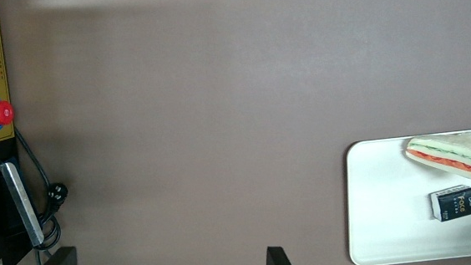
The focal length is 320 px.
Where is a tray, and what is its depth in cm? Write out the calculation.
Position in the image: (393, 226)
Opposite edges: (407, 137), (411, 262)
Apparent size = √((411 − 407)² + (262 − 137)²) = 125 px
Physical size ≈ 25.5 cm
Depth = focal length × physical size ÷ apparent size = 320 × 25.5 ÷ 125 = 65.3 cm
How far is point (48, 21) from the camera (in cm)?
55.7
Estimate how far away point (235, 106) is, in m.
0.59
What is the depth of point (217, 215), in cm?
62.3
